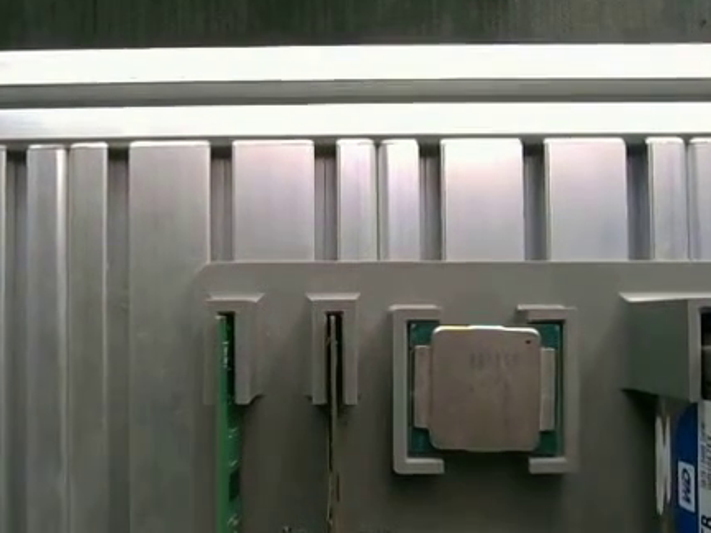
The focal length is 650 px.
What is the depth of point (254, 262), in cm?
24.2
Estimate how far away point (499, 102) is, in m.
0.251
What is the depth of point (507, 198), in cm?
24.7
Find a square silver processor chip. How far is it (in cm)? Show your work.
Location: (484, 367)
Opposite edges: (484, 326), (484, 451)
Size in the image = 451 - 326 = 125 px
Real size ≈ 4.3 cm
Distance from the camera = focal length · real size / size in the image = 650 · 4.3 / 125 = 22.4 cm
